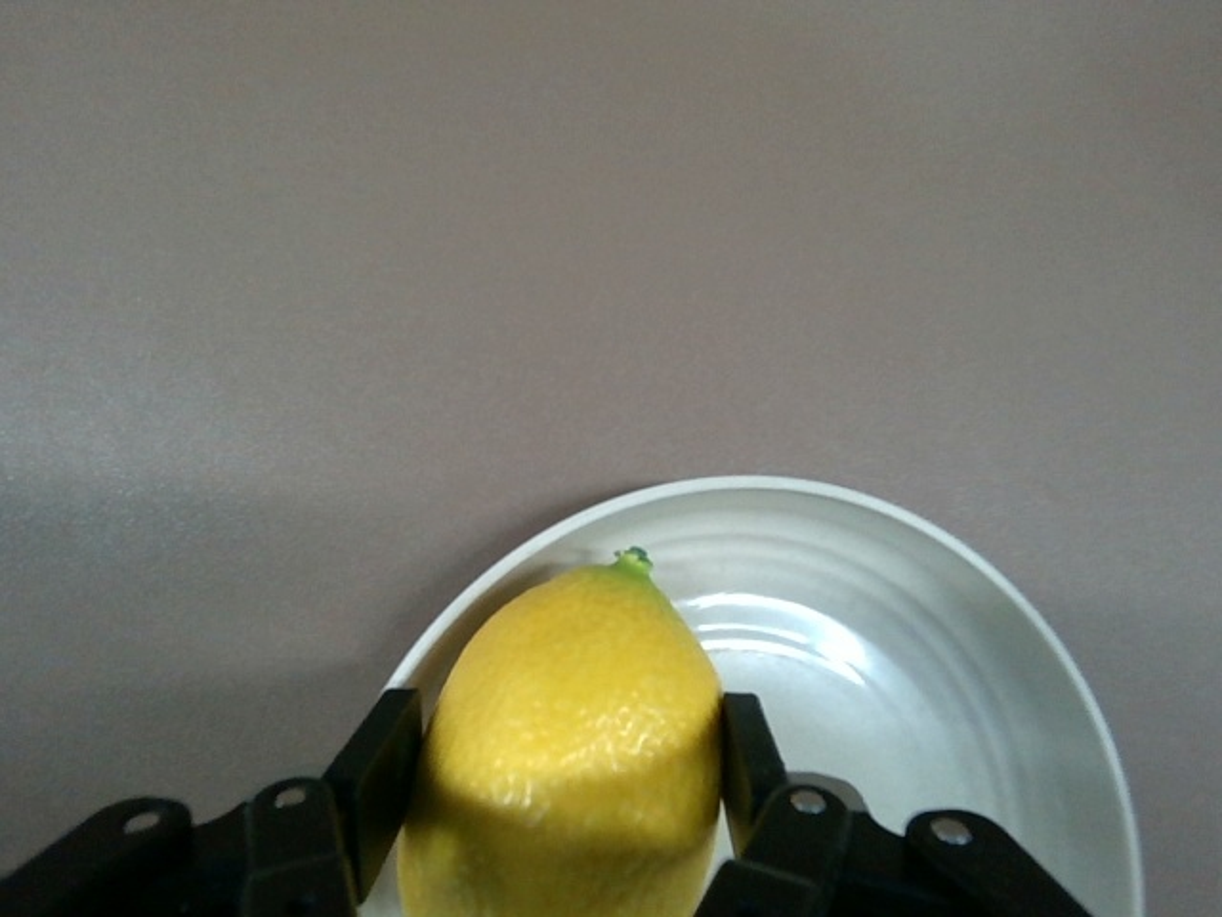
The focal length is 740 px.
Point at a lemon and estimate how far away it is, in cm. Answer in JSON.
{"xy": [566, 746], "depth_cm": 12.6}
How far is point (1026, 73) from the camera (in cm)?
22.9
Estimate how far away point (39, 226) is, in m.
0.184
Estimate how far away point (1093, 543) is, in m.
0.216
